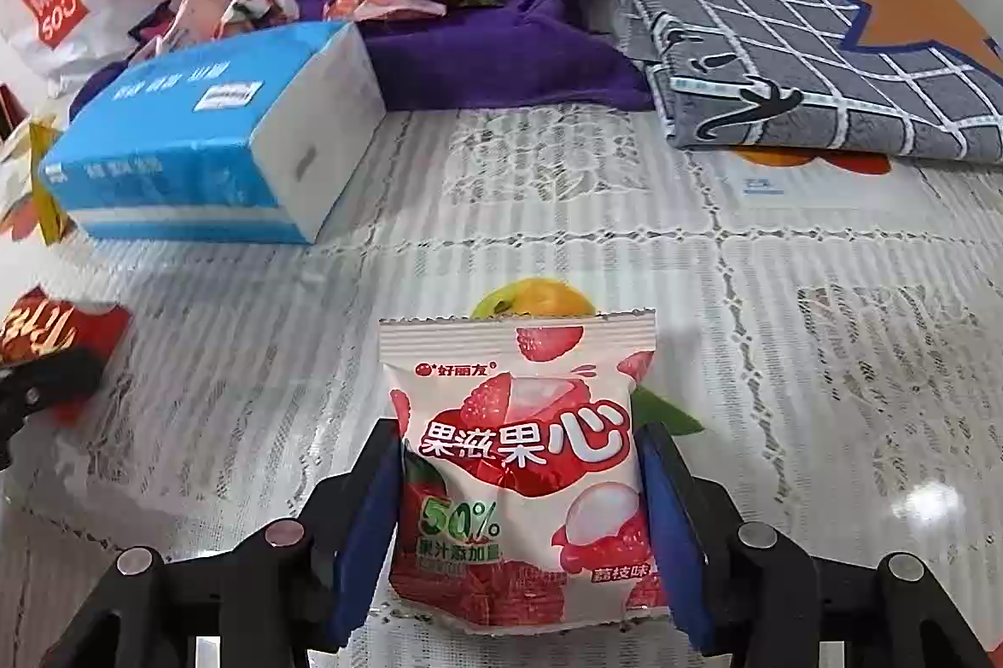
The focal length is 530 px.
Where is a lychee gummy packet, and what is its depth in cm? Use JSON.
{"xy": [521, 529], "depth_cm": 9.7}
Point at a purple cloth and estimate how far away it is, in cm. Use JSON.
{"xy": [527, 51], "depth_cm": 21.0}
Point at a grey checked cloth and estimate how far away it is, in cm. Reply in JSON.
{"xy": [778, 20], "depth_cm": 22.8}
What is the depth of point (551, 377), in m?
0.115
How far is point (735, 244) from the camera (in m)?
0.169
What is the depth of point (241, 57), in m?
0.172
